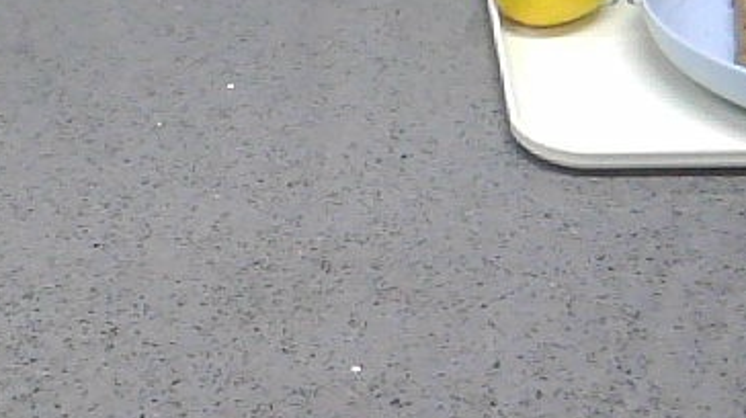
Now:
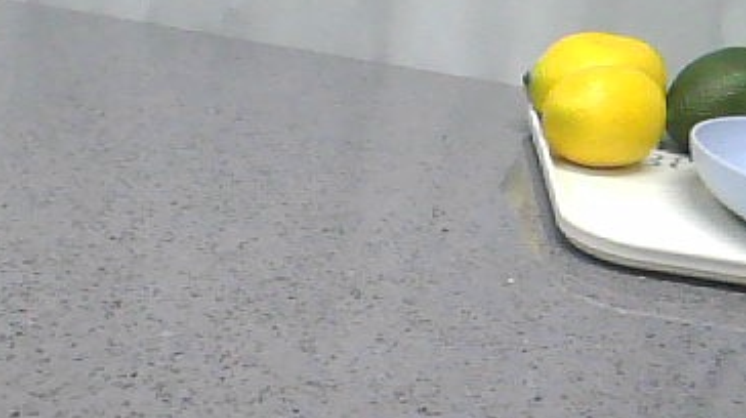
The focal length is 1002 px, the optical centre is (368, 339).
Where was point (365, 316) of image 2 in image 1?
[337, 294]
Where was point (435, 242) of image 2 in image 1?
[395, 177]
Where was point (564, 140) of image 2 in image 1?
[514, 8]
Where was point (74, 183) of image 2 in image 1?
[49, 175]
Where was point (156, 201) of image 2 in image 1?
[129, 182]
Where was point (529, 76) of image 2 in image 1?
out of view
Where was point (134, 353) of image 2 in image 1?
[138, 388]
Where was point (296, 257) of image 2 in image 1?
[266, 229]
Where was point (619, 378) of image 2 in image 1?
[570, 321]
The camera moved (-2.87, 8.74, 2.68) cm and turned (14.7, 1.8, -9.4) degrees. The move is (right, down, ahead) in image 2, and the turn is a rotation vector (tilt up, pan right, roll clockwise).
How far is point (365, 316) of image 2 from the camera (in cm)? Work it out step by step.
Same point in image 1: (337, 294)
Lens distortion: small
Without the rotation = (337, 294) rotated by (-14.7, -1.8, 9.4) degrees = (291, 546)
Disparity in y = 546 - 316 = 230 px
Pixels from centre = 546 - 339 = 207 px
Depth = (focal length * move down - pixels from centre * move ahead) / disparity = (1002 * 8.74 - 207 * 2.68) / 230 = (8757.48 - 554.76) / 230 = 8202.72 / 230 = 35.7 cm
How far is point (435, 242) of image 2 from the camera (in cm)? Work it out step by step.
Same point in image 1: (395, 177)
Lens distortion: small
Without the rotation = (395, 177) rotated by (-14.7, -1.8, 9.4) degrees = (368, 439)
Disparity in y = 439 - 242 = 197 px
Pixels from centre = 439 - 339 = 100 px
Depth = (focal length * move down - pixels from centre * move ahead) / disparity = (1002 * 8.74 - 100 * 2.68) / 197 = (8757.48 - 268) / 197 = 8489.48 / 197 = 43.1 cm
